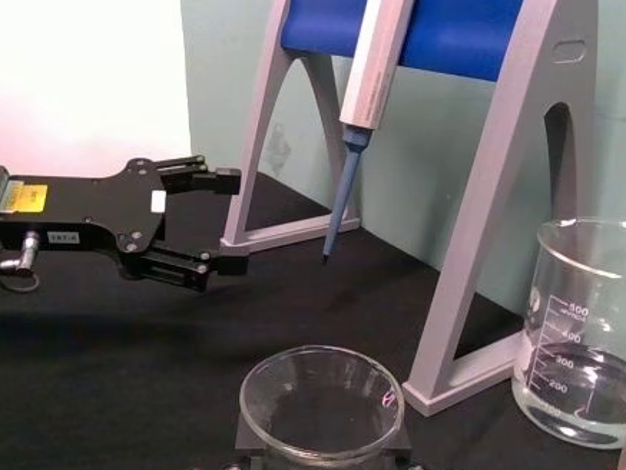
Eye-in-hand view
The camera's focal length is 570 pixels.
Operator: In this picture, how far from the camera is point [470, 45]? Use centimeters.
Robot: roughly 34.9 cm
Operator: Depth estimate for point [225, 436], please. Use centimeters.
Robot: roughly 33.8 cm
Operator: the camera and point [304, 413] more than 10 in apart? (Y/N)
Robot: N
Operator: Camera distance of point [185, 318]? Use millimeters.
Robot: roughly 461 mm
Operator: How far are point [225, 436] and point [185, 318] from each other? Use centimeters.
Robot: roughly 14.4 cm
